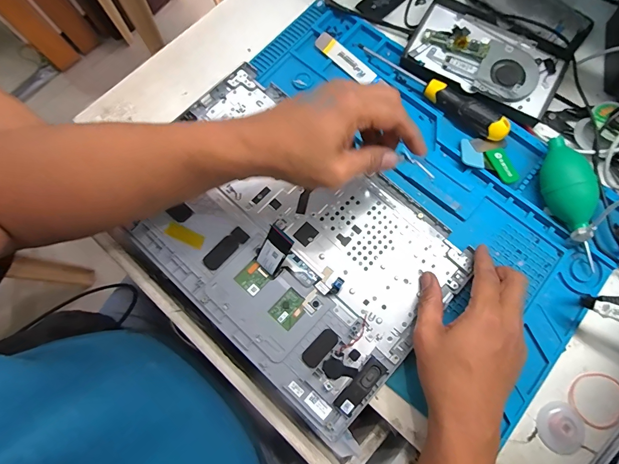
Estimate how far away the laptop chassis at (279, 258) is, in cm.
36.8
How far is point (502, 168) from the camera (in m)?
0.394
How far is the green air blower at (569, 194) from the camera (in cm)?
36.5
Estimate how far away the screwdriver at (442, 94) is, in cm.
41.0
